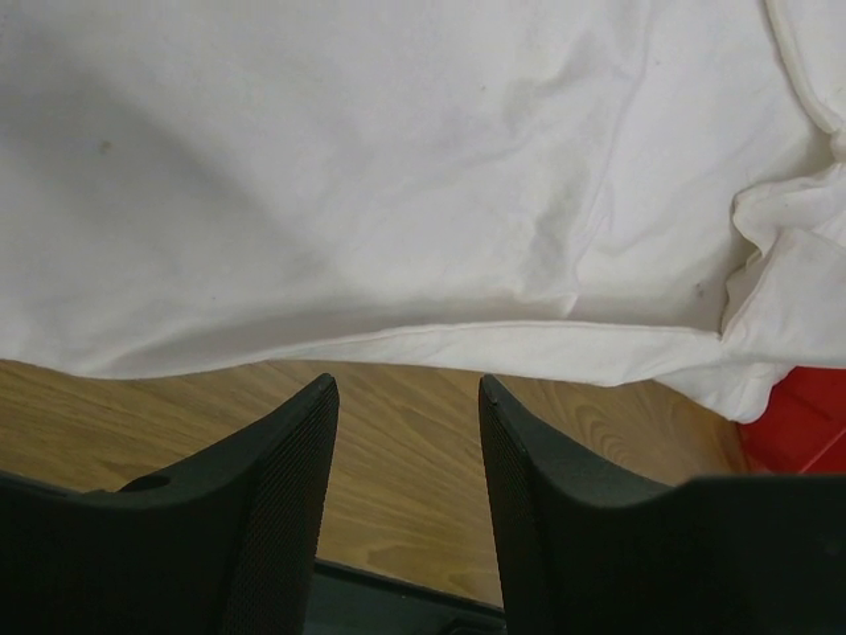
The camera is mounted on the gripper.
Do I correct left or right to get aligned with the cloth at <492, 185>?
Right

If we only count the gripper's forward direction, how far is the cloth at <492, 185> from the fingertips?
4.6 inches

